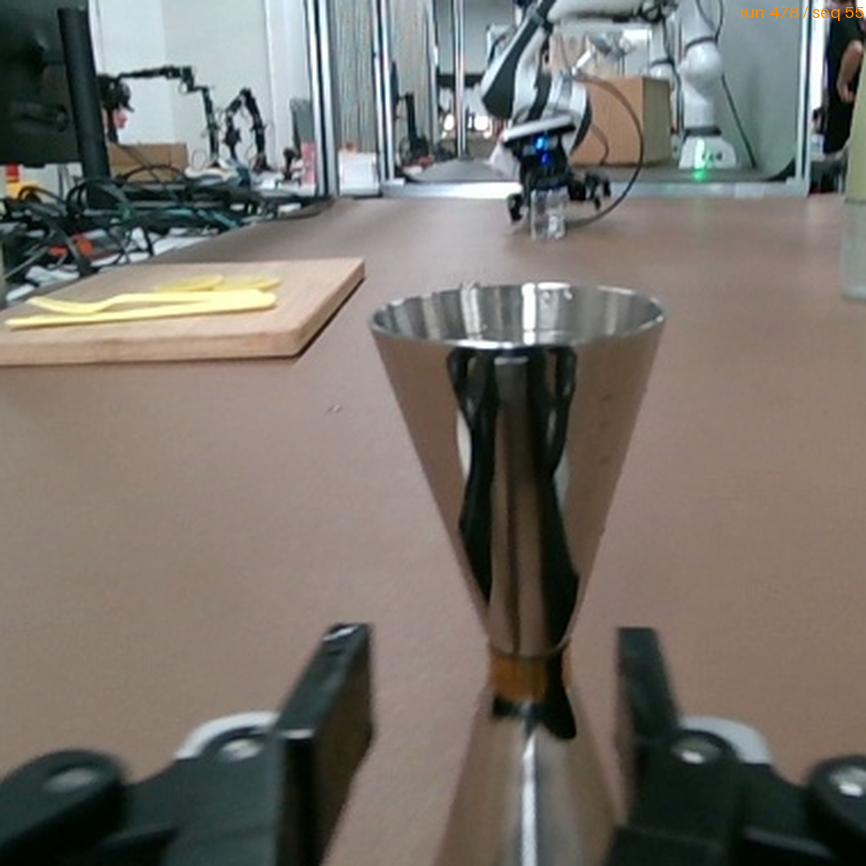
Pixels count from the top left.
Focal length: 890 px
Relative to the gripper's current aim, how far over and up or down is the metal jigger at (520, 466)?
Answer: Right by 0.7 cm, up by 4.8 cm
